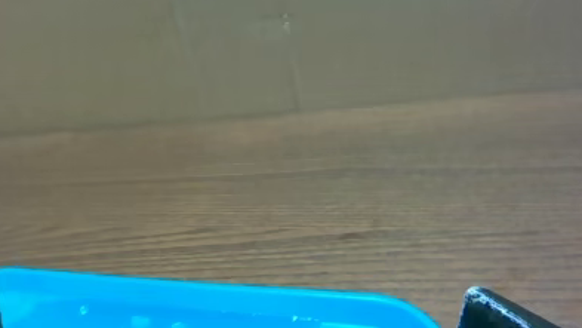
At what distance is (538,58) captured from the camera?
0.57 m

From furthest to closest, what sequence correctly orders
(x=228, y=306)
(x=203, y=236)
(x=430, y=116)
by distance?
(x=430, y=116), (x=203, y=236), (x=228, y=306)

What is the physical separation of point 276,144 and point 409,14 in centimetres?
21.7

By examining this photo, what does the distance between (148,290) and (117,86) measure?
16.68 inches

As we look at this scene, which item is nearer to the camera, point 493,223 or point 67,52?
point 493,223

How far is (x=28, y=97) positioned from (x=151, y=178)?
35.8 centimetres

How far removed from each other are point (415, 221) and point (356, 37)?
0.27 m

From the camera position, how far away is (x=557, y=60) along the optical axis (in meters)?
0.57

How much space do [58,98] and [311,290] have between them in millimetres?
590

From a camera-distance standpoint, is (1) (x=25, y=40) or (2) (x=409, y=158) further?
(1) (x=25, y=40)

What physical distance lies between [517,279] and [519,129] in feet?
0.72

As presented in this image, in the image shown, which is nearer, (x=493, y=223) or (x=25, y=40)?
(x=493, y=223)

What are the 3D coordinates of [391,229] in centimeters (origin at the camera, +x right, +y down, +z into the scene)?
(8.1, 5.3, 41.2)

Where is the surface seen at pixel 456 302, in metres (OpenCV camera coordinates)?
(0.107, 0.090, 0.338)

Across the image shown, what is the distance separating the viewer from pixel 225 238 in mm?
436

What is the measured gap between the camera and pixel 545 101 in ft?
1.84

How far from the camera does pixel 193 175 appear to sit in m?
0.55

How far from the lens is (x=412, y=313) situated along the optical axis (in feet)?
1.03

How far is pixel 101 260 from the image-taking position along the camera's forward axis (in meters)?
0.43

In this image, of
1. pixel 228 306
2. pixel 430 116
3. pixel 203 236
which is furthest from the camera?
pixel 430 116

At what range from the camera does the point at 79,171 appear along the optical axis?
61.5cm

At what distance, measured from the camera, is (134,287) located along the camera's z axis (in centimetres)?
37.7

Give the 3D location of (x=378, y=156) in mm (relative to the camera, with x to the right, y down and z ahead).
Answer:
(89, -8, 520)
